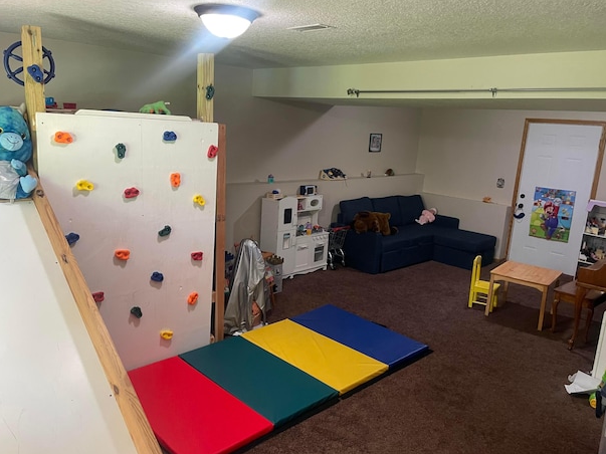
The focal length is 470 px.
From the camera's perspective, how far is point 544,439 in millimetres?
3057

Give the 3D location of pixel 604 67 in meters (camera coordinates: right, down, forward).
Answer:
(1.95, -1.03, 3.01)

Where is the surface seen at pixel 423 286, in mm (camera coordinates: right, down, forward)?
(1492, 739, 5777)

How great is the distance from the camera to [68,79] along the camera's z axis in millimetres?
4009

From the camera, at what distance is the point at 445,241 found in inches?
266

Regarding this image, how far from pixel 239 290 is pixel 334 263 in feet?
7.68

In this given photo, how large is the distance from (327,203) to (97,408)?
5.07 metres

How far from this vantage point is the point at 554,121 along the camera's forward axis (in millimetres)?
6364

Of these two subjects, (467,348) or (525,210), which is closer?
(467,348)

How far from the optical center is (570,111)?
620cm

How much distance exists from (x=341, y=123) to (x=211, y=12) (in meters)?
4.37

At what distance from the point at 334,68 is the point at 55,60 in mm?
2452

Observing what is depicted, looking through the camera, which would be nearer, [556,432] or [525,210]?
[556,432]

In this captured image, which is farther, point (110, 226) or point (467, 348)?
point (467, 348)

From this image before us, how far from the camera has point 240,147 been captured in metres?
5.46

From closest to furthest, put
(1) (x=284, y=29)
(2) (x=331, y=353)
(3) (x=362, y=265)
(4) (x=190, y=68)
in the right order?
1. (1) (x=284, y=29)
2. (2) (x=331, y=353)
3. (4) (x=190, y=68)
4. (3) (x=362, y=265)

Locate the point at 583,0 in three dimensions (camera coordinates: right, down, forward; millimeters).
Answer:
(1193, -964, 1972)

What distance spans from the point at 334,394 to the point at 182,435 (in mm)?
1072

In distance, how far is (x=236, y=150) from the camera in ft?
17.8

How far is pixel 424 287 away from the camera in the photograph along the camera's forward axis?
226 inches

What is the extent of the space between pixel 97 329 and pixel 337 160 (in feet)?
17.0

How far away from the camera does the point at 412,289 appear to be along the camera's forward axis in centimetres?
565

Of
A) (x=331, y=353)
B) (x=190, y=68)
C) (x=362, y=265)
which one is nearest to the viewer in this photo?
(x=331, y=353)
